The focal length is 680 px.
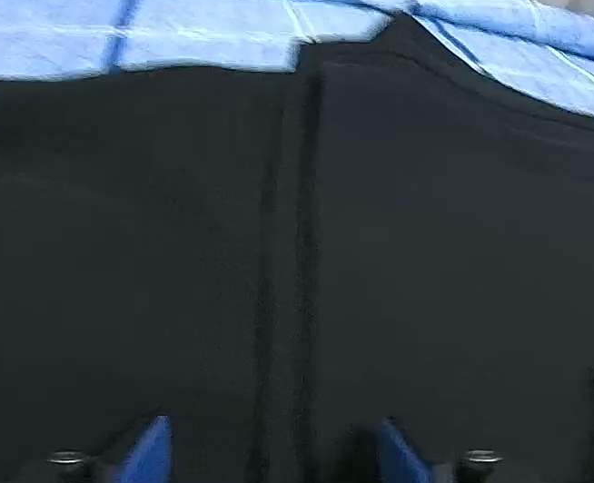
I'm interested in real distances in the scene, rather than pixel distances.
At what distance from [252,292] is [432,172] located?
3.43 inches

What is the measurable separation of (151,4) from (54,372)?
0.966 ft

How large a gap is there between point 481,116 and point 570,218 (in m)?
0.07

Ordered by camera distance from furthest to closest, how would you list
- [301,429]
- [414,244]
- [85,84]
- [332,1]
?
[332,1]
[85,84]
[414,244]
[301,429]

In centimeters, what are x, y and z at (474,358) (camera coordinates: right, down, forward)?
(5.1, 3.3, 19.0)

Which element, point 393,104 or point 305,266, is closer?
point 305,266

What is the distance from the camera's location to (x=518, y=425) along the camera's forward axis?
0.17 m

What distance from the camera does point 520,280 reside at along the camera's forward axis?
8.40 inches

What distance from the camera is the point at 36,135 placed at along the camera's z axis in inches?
8.78

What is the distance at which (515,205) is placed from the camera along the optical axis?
0.24m

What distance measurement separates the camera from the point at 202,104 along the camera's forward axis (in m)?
0.25

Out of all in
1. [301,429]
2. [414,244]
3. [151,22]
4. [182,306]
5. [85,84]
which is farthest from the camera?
[151,22]

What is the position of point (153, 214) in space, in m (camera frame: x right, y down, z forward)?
(-0.045, -0.009, 0.211)

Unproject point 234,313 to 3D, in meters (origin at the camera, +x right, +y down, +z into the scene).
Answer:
(-0.017, 0.020, 0.190)

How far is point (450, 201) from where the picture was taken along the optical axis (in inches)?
9.12

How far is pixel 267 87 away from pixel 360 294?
0.365 feet

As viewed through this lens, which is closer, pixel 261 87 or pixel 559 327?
pixel 559 327

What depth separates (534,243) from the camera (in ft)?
0.74

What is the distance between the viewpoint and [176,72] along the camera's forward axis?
0.26 m

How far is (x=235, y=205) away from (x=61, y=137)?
0.07 m

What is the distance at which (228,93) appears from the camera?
10.24 inches

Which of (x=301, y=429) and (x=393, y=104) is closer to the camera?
(x=301, y=429)

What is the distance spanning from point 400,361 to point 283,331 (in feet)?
0.11
